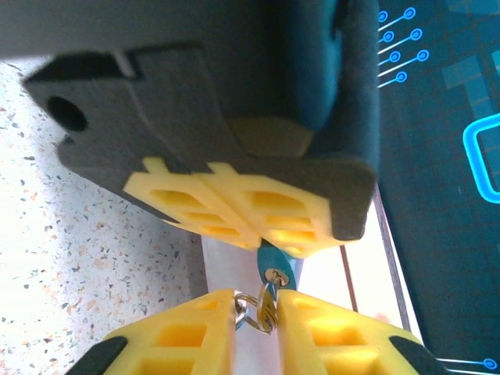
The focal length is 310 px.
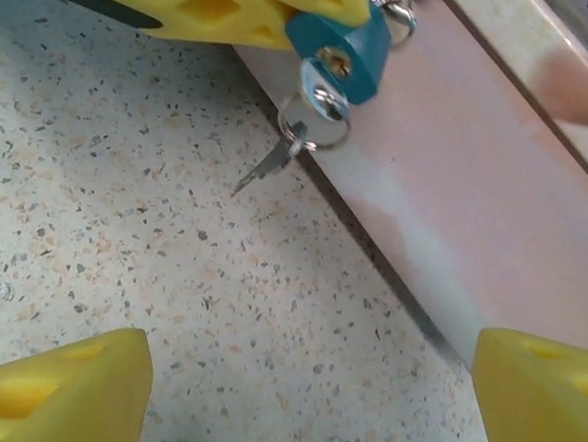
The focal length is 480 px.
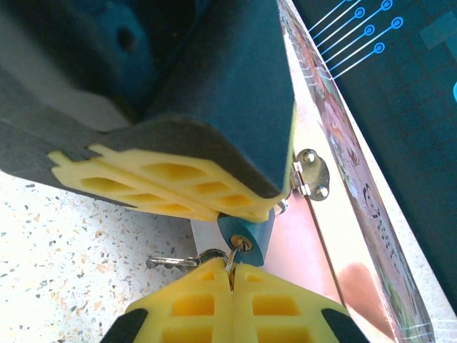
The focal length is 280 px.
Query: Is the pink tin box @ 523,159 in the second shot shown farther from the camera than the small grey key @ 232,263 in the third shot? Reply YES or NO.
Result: YES
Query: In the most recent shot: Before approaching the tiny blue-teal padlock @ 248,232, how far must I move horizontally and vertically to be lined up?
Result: right 0.005 m / up 0.015 m
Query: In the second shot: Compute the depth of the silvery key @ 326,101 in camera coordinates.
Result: ~0.100 m
